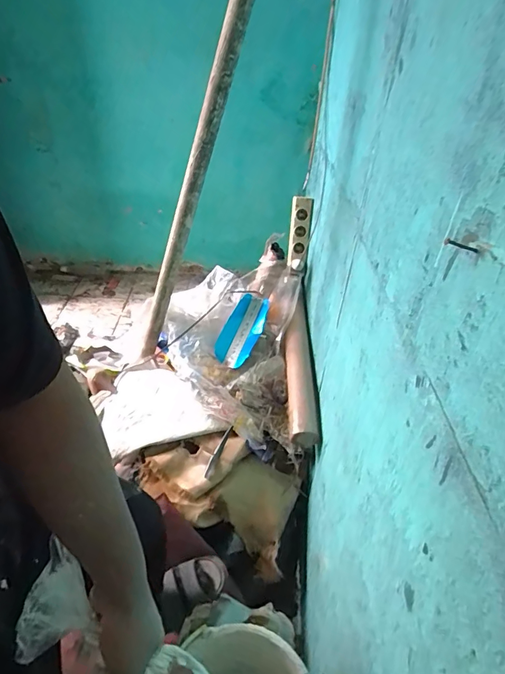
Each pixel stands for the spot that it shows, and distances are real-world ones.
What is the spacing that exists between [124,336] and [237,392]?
1.03m

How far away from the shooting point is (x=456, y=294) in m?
0.42

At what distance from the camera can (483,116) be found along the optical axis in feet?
1.31

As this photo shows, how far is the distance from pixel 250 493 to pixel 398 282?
2.429ft

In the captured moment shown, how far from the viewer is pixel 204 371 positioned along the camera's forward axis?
1214 millimetres

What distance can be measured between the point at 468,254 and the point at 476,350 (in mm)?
93

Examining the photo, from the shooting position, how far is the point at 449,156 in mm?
455

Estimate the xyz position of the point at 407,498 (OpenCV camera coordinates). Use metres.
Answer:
(0.181, 0.189, 0.503)

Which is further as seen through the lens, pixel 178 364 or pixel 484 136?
pixel 178 364

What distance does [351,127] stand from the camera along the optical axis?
0.98 meters

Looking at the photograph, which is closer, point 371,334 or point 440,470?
point 440,470

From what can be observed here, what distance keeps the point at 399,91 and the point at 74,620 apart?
81.1 centimetres

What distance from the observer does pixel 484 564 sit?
34.5 cm

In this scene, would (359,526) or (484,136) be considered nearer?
(484,136)

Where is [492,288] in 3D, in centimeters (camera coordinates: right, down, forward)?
(20.1, -4.1, 36.0)

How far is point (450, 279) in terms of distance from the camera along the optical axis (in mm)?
437

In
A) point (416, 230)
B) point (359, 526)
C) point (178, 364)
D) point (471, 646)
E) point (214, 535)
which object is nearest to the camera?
point (471, 646)

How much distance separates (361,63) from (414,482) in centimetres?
84.4

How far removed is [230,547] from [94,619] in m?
0.75

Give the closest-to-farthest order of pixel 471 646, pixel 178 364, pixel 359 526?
pixel 471 646
pixel 359 526
pixel 178 364

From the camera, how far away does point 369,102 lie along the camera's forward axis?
872 mm

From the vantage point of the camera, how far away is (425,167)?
0.50m

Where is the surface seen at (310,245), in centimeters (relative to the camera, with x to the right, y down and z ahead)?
(18.0, -28.6, 132.3)
